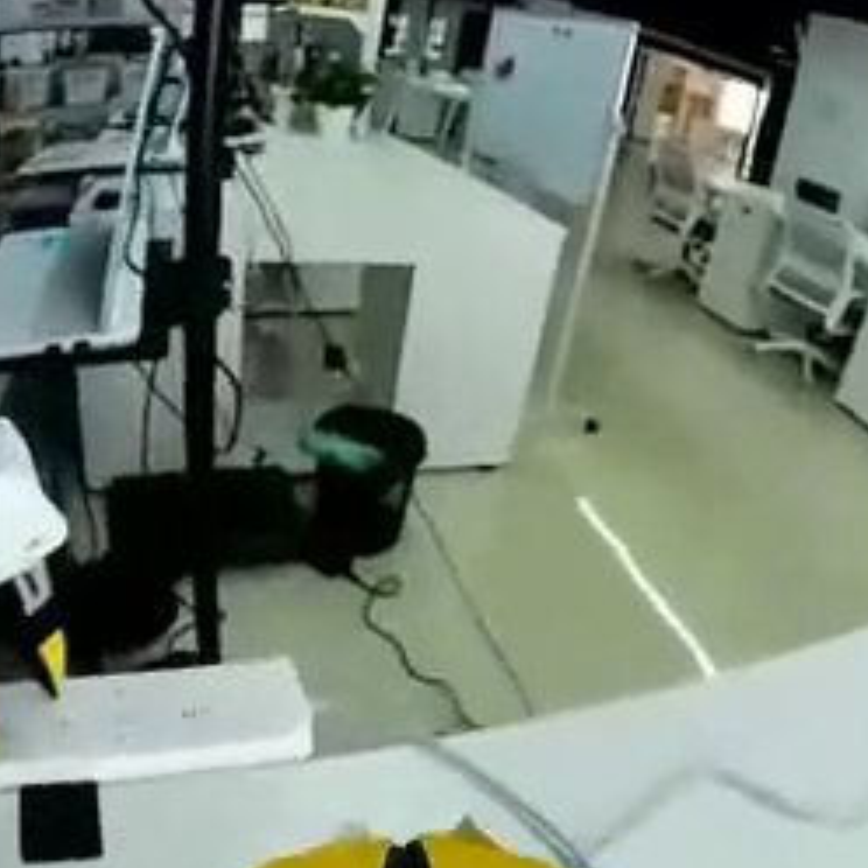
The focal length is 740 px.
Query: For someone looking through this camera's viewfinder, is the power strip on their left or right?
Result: left
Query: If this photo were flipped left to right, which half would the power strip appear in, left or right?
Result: right
